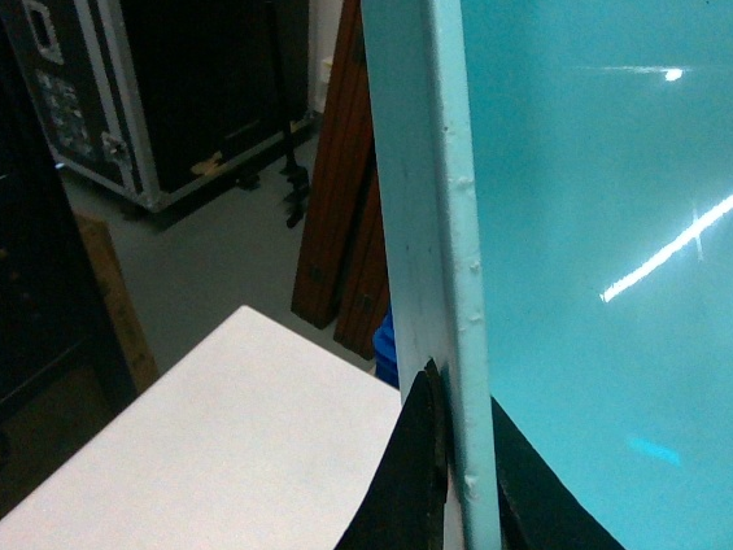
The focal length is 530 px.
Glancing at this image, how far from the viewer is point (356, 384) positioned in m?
0.550

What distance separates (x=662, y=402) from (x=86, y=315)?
2.538 feet

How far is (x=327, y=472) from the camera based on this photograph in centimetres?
47.6

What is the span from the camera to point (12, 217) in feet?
2.027

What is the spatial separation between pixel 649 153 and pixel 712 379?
8.0 centimetres

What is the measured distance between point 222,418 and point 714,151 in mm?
453

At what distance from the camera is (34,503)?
428mm

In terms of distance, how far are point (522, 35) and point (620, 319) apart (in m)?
0.099

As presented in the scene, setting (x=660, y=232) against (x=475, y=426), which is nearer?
(x=475, y=426)

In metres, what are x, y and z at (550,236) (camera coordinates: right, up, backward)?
(0.060, 0.012, -0.168)

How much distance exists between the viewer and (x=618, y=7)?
6.81 inches

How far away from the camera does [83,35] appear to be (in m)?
1.366

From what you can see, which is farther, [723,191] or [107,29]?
[107,29]

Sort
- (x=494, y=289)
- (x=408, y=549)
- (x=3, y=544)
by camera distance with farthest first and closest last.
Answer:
(x=3, y=544), (x=494, y=289), (x=408, y=549)

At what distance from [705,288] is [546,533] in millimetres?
149

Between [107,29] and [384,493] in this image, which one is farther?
[107,29]

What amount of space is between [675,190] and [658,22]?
5.9 cm

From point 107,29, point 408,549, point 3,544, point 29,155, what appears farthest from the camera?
point 107,29

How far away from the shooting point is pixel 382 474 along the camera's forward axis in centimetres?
7.1

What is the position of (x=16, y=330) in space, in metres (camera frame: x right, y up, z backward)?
(-0.435, -0.069, -0.678)

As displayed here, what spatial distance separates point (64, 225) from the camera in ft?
2.236

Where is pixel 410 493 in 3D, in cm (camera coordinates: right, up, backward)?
(0.6, -2.8, -6.7)

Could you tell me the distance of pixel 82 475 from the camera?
0.447m
